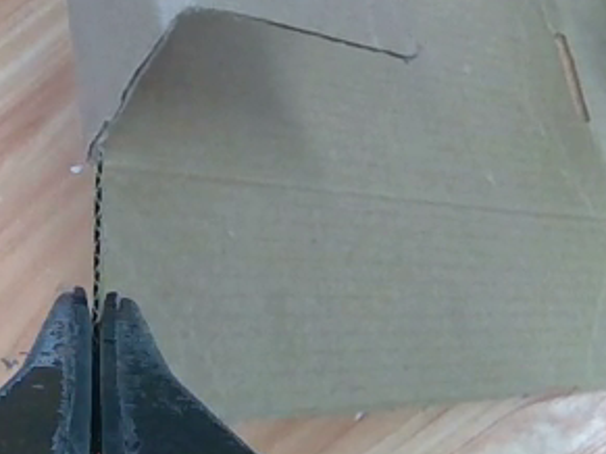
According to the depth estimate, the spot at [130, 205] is 0.183 meters from the camera.
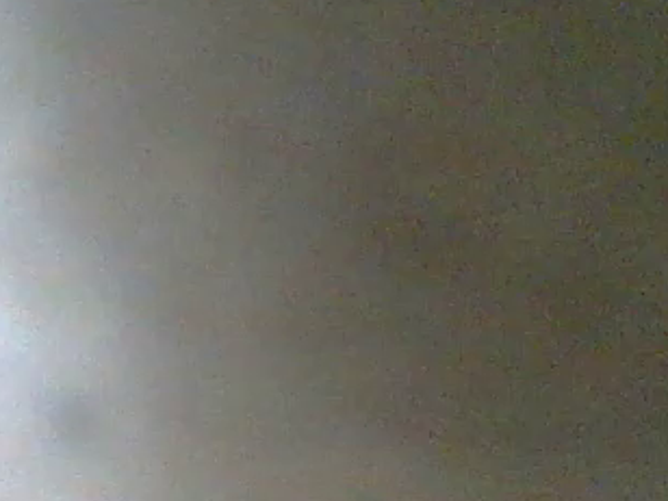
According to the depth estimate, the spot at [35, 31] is 0.026 meters from the camera.
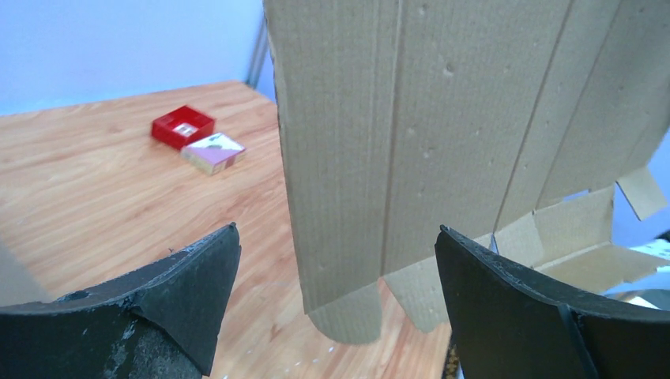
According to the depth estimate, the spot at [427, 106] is 0.160 meters from the camera.
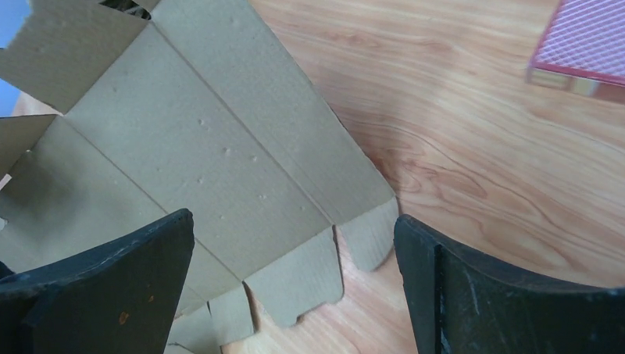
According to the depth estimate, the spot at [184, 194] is 0.230 meters from the camera.
